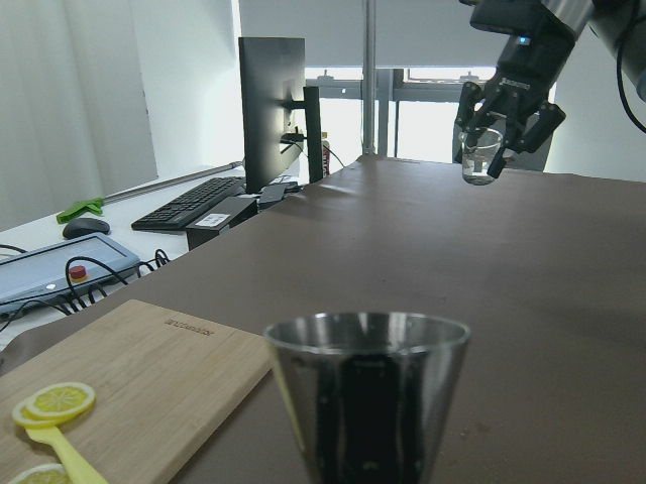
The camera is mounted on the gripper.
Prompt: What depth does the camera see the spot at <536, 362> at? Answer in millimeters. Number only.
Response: 529

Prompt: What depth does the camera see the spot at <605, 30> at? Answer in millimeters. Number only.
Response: 605

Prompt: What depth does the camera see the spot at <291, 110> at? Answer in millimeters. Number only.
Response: 1246

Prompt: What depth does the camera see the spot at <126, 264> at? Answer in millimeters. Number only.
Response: 941

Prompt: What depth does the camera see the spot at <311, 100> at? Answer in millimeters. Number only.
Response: 1180

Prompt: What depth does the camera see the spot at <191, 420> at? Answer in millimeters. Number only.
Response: 430

